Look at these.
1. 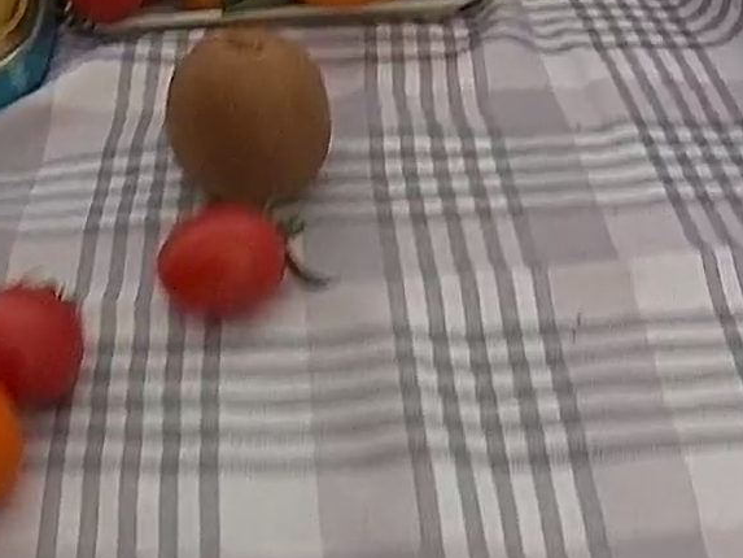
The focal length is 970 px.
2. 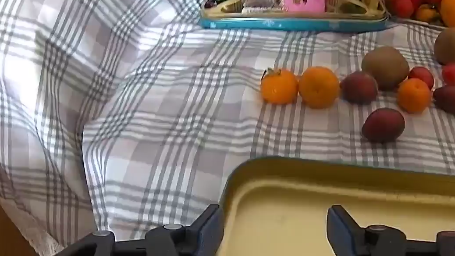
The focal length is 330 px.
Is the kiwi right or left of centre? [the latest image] Right
